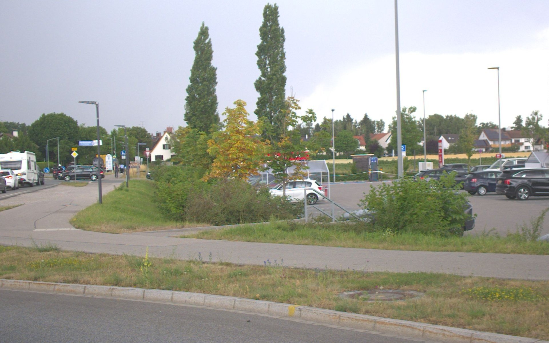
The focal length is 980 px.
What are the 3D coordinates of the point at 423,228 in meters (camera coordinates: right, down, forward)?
(3.12, 1.25, 20.30)

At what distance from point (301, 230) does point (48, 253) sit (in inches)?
265

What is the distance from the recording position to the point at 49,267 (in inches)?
586

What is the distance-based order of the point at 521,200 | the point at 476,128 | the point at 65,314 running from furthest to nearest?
the point at 476,128 → the point at 521,200 → the point at 65,314

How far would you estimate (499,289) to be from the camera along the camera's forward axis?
11.2 meters

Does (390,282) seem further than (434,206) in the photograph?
No

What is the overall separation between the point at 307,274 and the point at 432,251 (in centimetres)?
394

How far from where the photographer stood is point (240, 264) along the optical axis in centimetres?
1477

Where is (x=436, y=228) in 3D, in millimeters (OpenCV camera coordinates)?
(3443, 1270, 20577)

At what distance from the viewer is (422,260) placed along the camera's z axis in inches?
580

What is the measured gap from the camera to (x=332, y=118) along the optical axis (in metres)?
30.1

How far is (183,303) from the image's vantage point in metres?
11.4

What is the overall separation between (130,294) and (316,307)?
2.93m

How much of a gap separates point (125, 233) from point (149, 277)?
34.3 ft

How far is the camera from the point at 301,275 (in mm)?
13019

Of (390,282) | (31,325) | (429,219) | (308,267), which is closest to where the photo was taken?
(31,325)

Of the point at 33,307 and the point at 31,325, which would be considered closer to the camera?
the point at 31,325

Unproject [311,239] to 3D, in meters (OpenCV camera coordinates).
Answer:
(0.75, 1.36, 18.74)

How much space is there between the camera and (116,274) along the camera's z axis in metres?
13.7

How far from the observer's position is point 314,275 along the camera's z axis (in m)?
13.0

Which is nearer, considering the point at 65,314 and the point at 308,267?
the point at 65,314

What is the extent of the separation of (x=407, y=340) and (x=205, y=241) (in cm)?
1093

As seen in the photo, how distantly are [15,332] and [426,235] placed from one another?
988 centimetres
